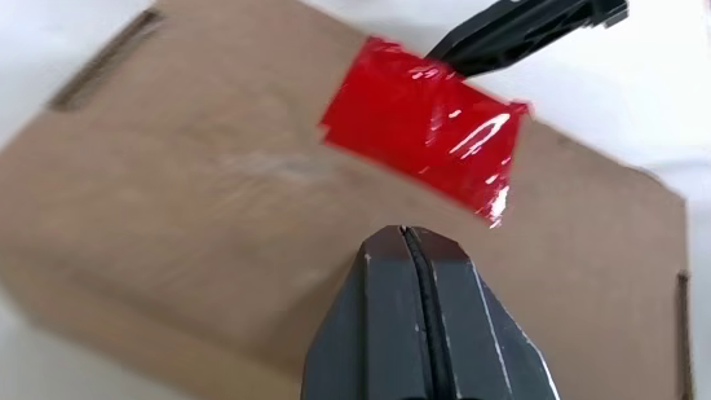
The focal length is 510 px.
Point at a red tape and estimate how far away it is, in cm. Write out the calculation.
Location: (425, 133)
Edge pixels: (343, 81), (510, 166)
Span in pixels = sqrt((510 - 343)^2 + (166 - 81)^2) = 187 px
Real span ≈ 4.9 cm
Depth = focal length * real span / span in pixels = 510 * 4.9 / 187 = 13.4 cm
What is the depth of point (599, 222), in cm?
13.3
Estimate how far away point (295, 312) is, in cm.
9.5
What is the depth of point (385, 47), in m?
0.144
